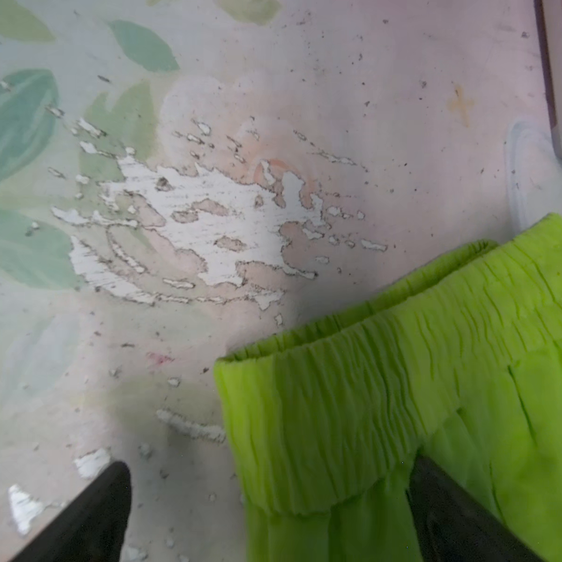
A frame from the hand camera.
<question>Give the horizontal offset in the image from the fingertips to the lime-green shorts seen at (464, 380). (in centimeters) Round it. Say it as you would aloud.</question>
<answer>nine centimetres right</answer>
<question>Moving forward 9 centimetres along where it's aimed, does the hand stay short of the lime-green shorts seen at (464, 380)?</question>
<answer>no</answer>
